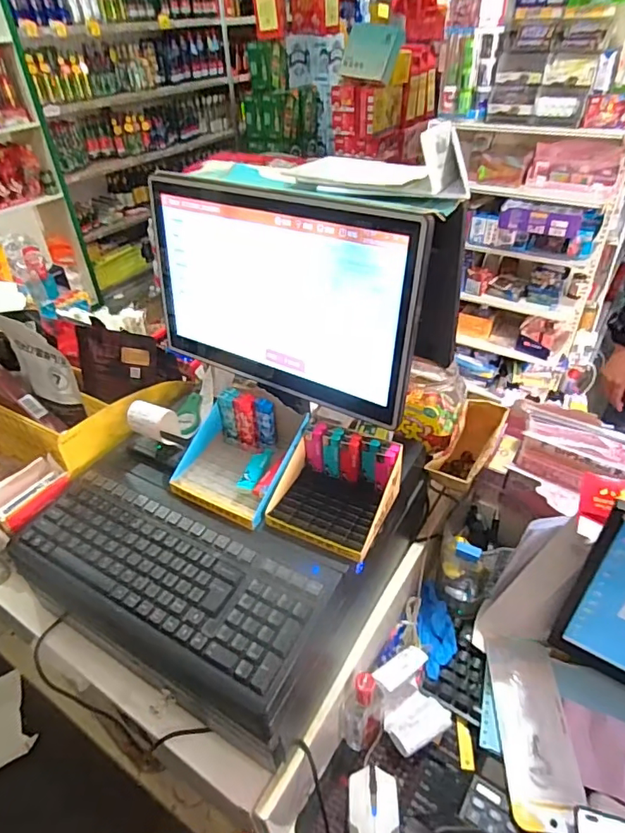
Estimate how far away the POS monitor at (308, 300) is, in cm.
61.5
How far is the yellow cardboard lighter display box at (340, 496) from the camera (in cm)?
60.0
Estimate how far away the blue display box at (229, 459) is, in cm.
65.0
